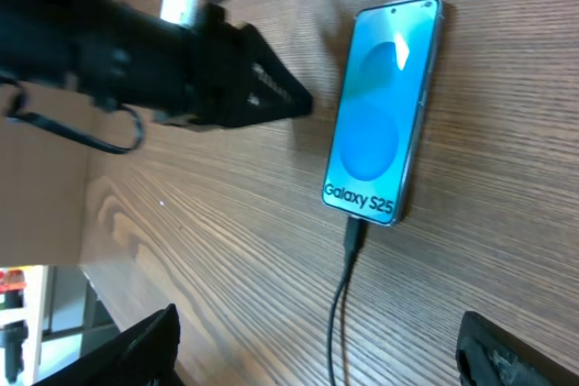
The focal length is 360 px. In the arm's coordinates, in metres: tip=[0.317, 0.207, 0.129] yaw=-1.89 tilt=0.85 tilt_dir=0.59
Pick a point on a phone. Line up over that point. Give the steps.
Phone: pixel (396, 28)
Spot straight below the gripper: (487, 270)
Error right in the image: about -0.052 m
Error up in the image: about 0.154 m
Image right, in the arm's axes = (cos(yaw), sin(yaw)) = (cos(-1.89), sin(-1.89)) = (-0.314, -0.949)
Image up, in the arm's axes = (-sin(yaw), cos(yaw)) = (0.949, -0.314)
Move = error right * image right + error up * image up = -0.052 * (-0.314, -0.949) + 0.154 * (0.949, -0.314) = (0.162, 0.001) m
Target = tip + move = (0.317, 0.207) + (0.162, 0.001) = (0.479, 0.208) m
Distance to move = sqrt(0.162^2 + 0.001^2) = 0.162 m
Already lined up (within 0.02 m)? 0.162 >= 0.02, so no
